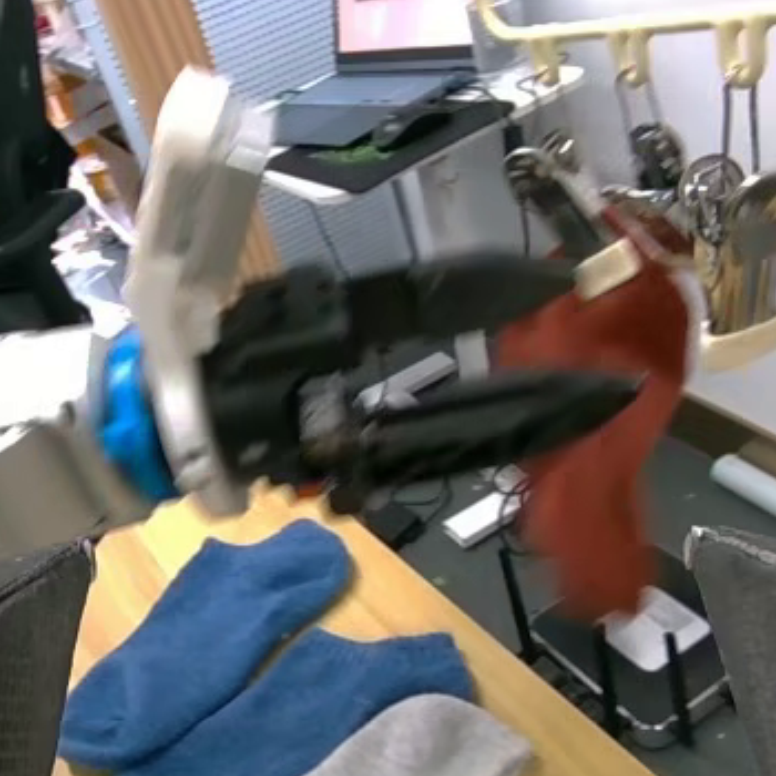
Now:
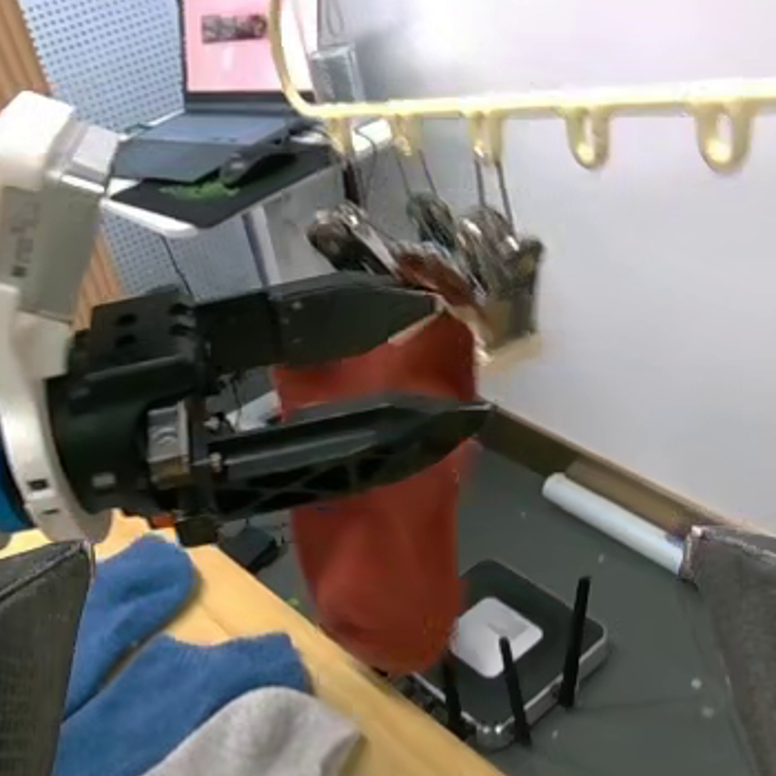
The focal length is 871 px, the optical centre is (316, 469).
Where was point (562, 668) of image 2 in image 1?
hidden
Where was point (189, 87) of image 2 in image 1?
[341, 48]
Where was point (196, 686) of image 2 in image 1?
[351, 686]
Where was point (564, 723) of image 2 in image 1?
[732, 726]
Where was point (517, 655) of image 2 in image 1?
[682, 649]
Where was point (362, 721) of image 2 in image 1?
[535, 739]
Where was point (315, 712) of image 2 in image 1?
[483, 726]
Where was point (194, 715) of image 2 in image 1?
[349, 718]
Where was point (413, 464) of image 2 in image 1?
moved
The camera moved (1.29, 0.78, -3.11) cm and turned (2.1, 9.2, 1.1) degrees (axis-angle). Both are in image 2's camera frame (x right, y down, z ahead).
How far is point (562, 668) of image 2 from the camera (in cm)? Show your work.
In image 1: hidden, so can't triangulate
Depth ≈ 105.0 cm
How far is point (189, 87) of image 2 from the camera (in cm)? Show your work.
In image 1: (341, 48)
Lens distortion: small
Without the rotation = (341, 48) rotated by (-2.1, -9.2, -1.1) degrees = (193, 84)
Disparity in x = 193 - 189 = 4 px, too small to triangulate
Depth ≈ 141.8 cm
